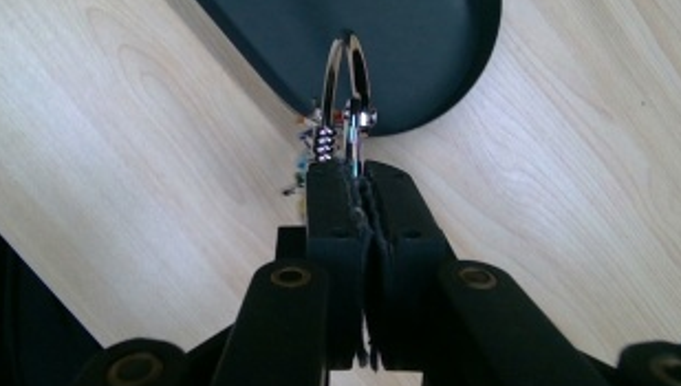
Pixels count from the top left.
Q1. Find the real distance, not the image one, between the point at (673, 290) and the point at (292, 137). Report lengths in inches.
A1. It comes to 11.6in.

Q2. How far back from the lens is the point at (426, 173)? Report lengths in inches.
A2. About 12.9in.

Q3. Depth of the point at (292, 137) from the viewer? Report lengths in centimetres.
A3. The camera is 31.6cm from the point at (292, 137).

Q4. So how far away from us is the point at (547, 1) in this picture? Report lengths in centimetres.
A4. About 32.5cm from the camera.

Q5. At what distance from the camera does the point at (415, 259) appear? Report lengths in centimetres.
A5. 8.0cm from the camera.

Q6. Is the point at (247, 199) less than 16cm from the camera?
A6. No.

